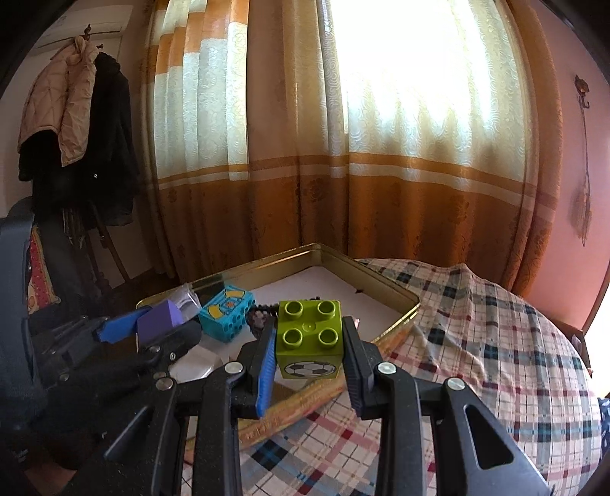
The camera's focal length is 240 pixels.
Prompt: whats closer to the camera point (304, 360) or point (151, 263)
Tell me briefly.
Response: Point (304, 360) sits closer.

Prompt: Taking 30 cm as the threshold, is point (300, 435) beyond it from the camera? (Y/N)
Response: N

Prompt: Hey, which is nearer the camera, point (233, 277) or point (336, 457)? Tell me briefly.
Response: point (336, 457)

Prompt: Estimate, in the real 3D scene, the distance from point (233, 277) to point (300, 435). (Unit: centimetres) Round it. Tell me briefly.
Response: Best guess: 21 cm.

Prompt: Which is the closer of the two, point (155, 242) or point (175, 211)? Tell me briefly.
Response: Point (175, 211), by the look of it.

